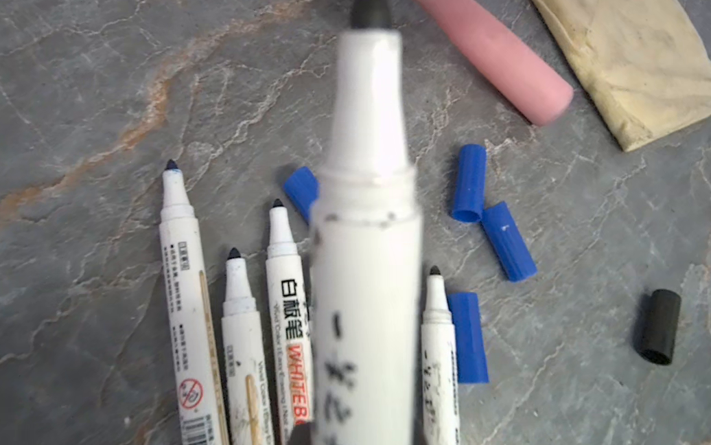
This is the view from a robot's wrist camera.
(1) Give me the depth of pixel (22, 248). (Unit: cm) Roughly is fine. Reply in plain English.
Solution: Depth: 16 cm.
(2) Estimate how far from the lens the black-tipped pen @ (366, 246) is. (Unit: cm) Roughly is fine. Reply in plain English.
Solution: It's about 5 cm away.
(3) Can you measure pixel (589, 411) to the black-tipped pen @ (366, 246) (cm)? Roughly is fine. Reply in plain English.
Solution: Approximately 21 cm.
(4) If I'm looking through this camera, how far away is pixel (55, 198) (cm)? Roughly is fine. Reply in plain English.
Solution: Around 17 cm.
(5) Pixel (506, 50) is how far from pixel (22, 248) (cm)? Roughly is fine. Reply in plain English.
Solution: Best guess: 22 cm.
